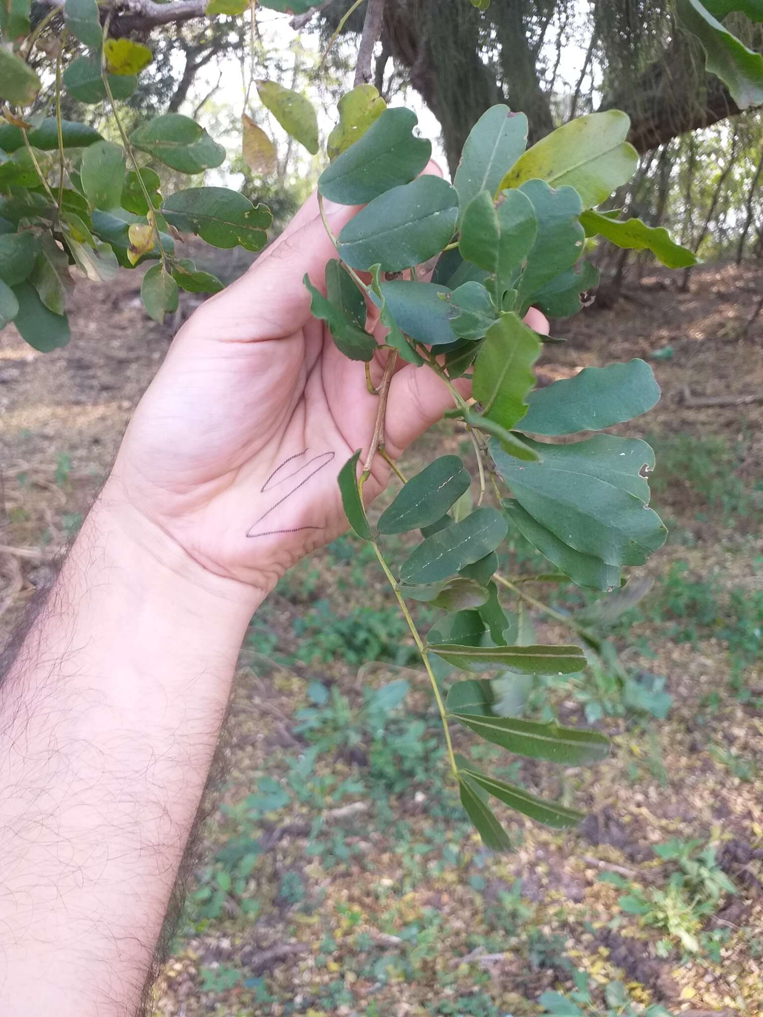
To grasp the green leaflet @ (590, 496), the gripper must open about 4 centimeters.
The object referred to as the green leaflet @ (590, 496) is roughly 6 centimeters long.
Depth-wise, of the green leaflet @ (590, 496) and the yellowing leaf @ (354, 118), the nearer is the green leaflet.
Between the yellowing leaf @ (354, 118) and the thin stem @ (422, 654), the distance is 20 centimeters.
